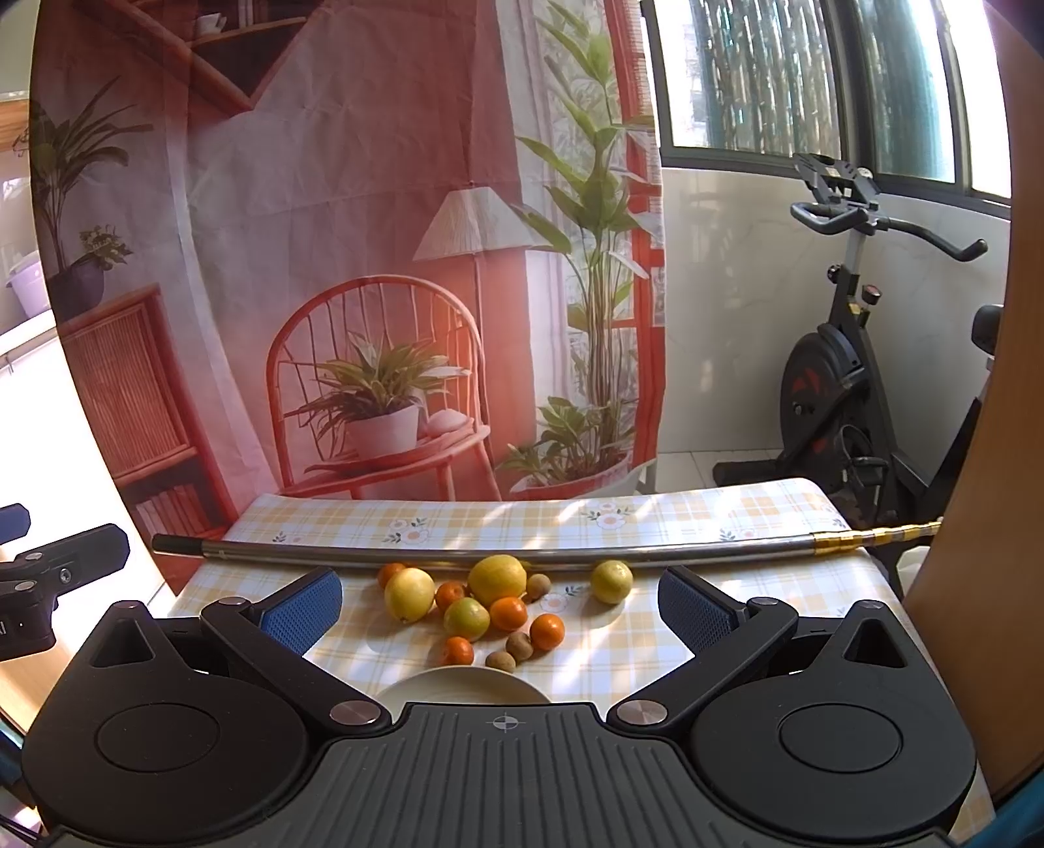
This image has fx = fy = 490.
To drop the exercise bike seen at column 817, row 419 out of the shot soonest, which way should the camera pan, right or left? Answer: Left
If objects are stored in an array ordered by image column, with index 0 at the left, which gets index 0: the exercise bike seen at column 817, row 419 or the lemon seen at column 498, row 578? Answer: The lemon
Sorting items by how far they are from the camera, farthest first, does the lemon seen at column 498, row 578 come after the exercise bike seen at column 817, row 419? Answer: Yes
